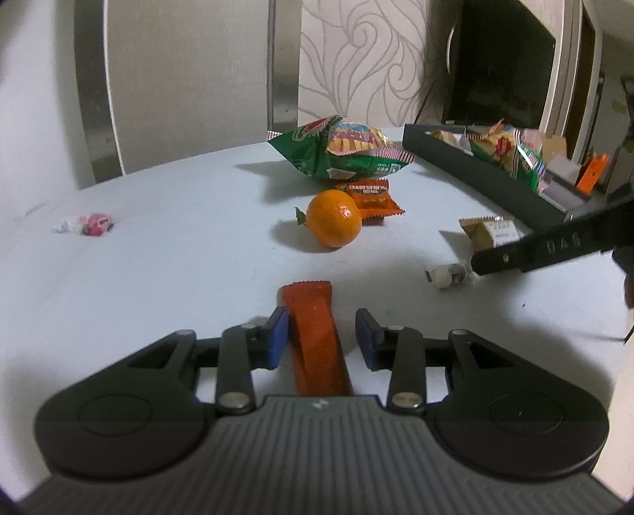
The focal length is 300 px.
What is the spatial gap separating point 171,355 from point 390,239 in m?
0.202

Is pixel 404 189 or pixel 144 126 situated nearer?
pixel 404 189

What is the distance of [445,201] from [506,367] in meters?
0.277

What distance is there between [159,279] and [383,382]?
0.164 metres

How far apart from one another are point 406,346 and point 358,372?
0.202 ft

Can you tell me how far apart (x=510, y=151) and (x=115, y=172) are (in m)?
0.586

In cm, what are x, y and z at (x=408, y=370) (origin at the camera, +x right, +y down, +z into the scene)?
(2.4, 3.5, 7.3)

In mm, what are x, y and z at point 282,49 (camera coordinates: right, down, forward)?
(-67, -335, 426)

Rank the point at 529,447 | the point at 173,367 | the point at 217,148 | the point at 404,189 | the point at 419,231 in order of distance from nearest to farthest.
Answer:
1. the point at 529,447
2. the point at 173,367
3. the point at 419,231
4. the point at 404,189
5. the point at 217,148

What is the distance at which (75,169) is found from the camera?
0.377 meters

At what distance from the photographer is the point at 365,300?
186mm

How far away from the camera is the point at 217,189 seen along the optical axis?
0.303m

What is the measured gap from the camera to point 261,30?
1.291 feet

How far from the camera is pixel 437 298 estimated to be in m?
0.189

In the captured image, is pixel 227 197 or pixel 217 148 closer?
pixel 227 197

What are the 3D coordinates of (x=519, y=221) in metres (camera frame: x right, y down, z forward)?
(0.238, -0.025, 0.293)

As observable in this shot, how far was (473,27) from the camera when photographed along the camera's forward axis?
565mm

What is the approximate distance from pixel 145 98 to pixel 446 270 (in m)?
0.473

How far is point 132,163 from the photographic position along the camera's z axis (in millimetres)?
406

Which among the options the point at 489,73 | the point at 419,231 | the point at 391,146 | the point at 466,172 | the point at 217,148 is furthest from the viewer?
the point at 489,73

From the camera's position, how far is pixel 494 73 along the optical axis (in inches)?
28.11

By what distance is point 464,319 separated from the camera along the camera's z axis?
17.5 cm

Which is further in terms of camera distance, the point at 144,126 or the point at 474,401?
the point at 144,126
